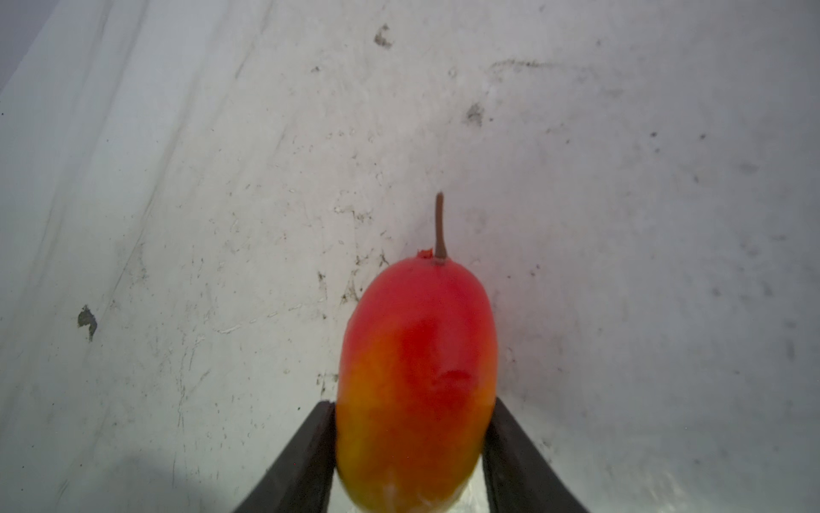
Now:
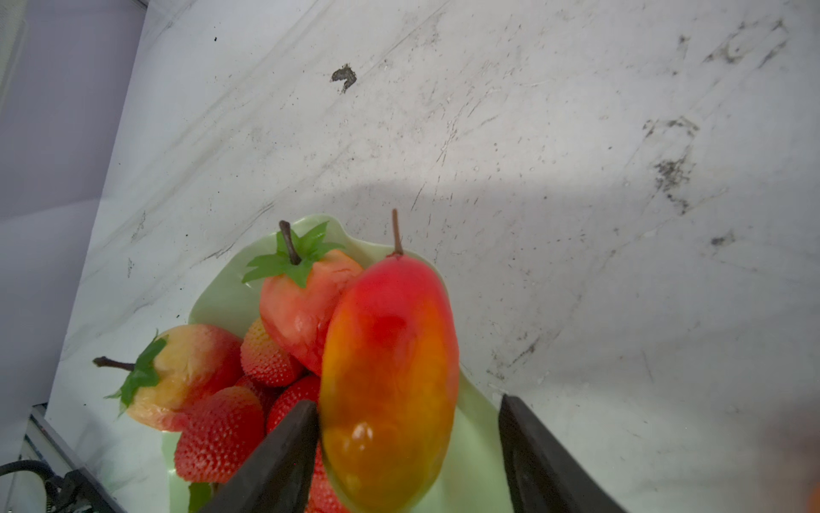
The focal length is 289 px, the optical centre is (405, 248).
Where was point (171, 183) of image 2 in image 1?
out of view
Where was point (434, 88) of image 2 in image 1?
[156, 334]
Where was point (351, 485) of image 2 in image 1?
moved
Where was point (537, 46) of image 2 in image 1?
[219, 283]
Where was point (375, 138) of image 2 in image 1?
[126, 397]
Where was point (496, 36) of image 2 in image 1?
[187, 271]
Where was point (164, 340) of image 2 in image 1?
out of view
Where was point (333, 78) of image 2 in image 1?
[79, 322]
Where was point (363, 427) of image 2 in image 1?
moved
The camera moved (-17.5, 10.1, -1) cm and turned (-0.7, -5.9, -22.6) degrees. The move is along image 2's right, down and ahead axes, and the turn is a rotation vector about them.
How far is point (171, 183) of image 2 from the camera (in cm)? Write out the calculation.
In image 1: out of view, so can't triangulate
Depth by eye ≈ 38.4 cm
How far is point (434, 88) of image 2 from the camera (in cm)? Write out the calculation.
In image 1: (156, 334)
Lens distortion: small, but non-square pixels can throw off triangulation
Depth by eye ≈ 21.9 cm
